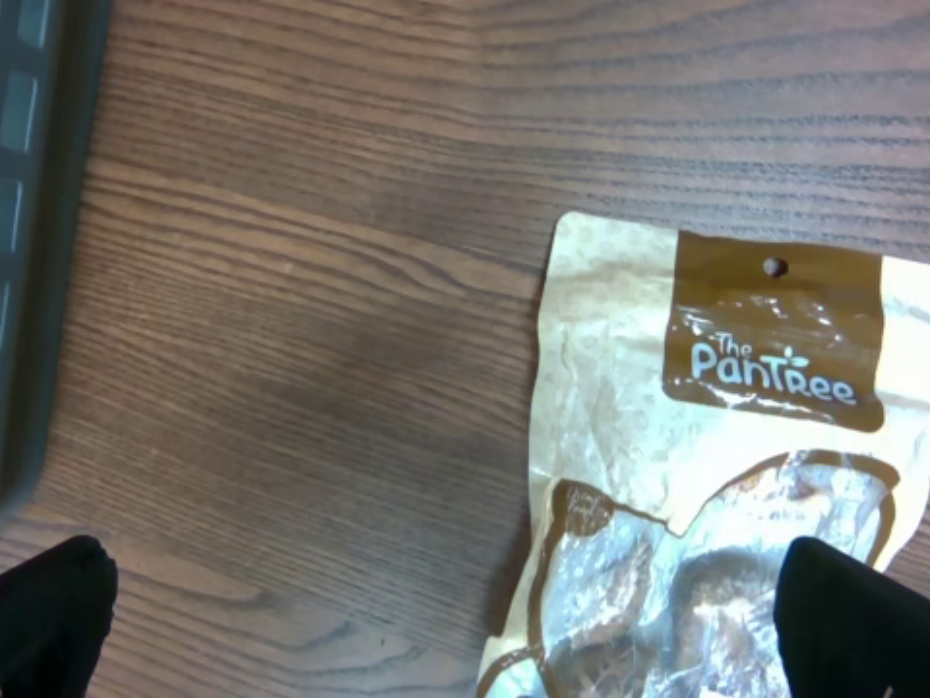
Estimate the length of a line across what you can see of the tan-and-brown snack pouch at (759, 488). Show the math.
Real span ≈ 13.7 cm
Edges: (530, 450), (920, 515)
Apparent span = √((920 - 530)² + (515 - 450)²) = 395 px
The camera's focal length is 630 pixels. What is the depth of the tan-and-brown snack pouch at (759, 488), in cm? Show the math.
Distance = focal length × real span / apparent span = 630 × 13.7 / 395 = 21.9 cm
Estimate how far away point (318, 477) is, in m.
0.265
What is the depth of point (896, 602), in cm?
6.6
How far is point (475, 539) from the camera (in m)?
0.255
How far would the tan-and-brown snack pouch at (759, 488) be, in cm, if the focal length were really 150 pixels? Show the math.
Distance = focal length × real span / apparent span = 150 × 13.7 / 395 = 5.2 cm
